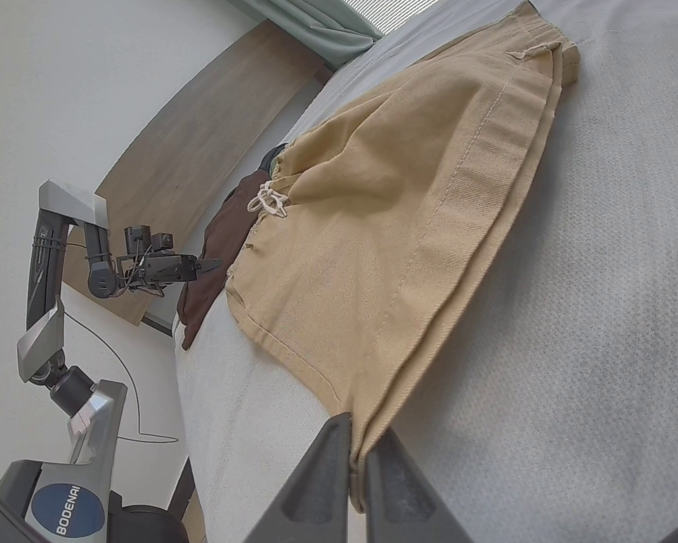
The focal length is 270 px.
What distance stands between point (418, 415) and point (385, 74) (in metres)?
0.578

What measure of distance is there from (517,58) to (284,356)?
238mm

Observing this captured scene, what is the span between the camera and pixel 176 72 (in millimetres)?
907

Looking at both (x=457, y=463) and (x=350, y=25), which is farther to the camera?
(x=350, y=25)

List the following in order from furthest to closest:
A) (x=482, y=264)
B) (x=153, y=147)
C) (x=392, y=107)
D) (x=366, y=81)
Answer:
(x=153, y=147) → (x=366, y=81) → (x=392, y=107) → (x=482, y=264)

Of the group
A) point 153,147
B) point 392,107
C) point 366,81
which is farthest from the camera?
point 153,147

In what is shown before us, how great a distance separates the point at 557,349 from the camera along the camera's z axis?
0.072m

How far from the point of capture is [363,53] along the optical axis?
1025mm

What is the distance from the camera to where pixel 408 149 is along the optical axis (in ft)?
0.503

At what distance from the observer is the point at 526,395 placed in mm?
73

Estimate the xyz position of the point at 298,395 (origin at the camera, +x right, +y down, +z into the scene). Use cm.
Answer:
(-2.7, 7.9, 16.6)

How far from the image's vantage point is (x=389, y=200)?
0.188 m

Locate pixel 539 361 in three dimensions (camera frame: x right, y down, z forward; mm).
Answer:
(67, 30, 75)

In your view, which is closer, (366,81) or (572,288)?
(572,288)

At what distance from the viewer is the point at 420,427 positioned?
3.74 inches

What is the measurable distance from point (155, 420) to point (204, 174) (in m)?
1.015

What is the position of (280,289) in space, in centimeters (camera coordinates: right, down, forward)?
(-5.2, 1.6, 23.8)

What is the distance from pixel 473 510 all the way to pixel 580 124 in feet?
0.582

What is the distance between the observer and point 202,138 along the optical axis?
37.85 inches

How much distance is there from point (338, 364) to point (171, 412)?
1190 millimetres

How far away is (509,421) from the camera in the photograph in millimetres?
72

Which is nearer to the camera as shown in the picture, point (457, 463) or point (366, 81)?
point (457, 463)

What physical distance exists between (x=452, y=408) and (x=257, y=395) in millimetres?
166
